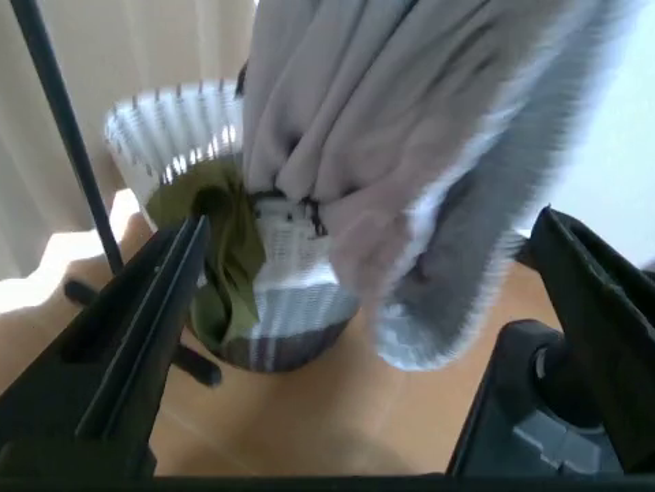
the surface at x=36, y=260 depth (from camera) ... 0.850 meters
depth of the surface at x=299, y=397 ... 0.857 meters
measured depth of the surface at x=86, y=260 ... 0.906 meters
point-to-point distance the surface at x=244, y=26–the surface at x=36, y=260 ... 0.676 meters
camera-nearest of the surface at x=244, y=26 and the surface at x=216, y=468 ... The surface at x=216, y=468
the surface at x=86, y=260 to the surface at x=216, y=468 straight line ... 0.487 meters
